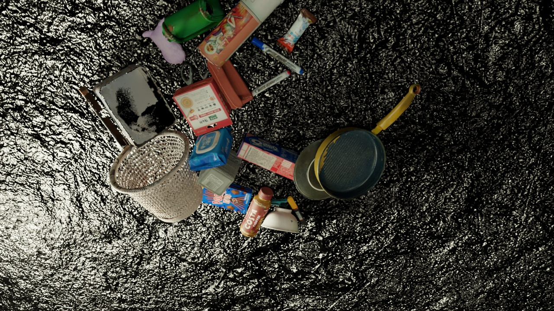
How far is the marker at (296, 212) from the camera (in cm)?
122.3
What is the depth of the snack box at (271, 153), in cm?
110.1
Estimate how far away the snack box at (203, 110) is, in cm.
103.1
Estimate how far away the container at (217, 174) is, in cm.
110.2
